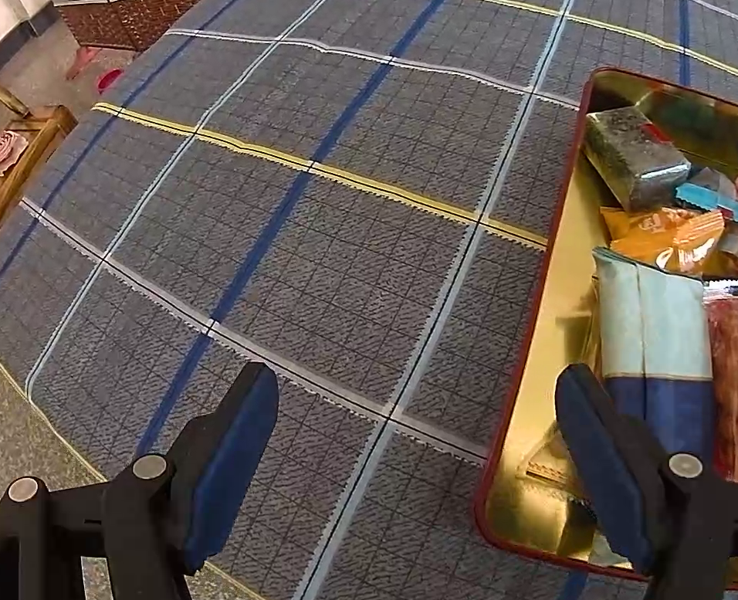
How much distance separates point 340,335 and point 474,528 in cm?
10.8

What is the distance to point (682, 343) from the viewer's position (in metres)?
0.16

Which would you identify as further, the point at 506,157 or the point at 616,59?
the point at 616,59

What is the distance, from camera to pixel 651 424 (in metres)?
0.15

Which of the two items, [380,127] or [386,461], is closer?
[386,461]

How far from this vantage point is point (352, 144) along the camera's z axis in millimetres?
276

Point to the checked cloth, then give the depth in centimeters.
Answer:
[302, 200], 26.3 centimeters

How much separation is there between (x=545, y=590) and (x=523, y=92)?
0.28 m

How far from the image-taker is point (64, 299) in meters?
0.27

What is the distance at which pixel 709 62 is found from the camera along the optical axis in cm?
26.4

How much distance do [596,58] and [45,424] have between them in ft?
1.44

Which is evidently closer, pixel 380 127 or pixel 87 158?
pixel 380 127

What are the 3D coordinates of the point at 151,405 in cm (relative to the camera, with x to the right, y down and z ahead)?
(-11.3, 5.7, 22.5)

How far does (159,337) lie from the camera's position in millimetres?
242

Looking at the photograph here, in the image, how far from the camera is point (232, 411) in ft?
0.31

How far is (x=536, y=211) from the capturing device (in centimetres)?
23.6

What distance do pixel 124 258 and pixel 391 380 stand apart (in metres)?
0.18

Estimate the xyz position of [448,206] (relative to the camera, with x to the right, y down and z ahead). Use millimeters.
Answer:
(42, -49, 246)
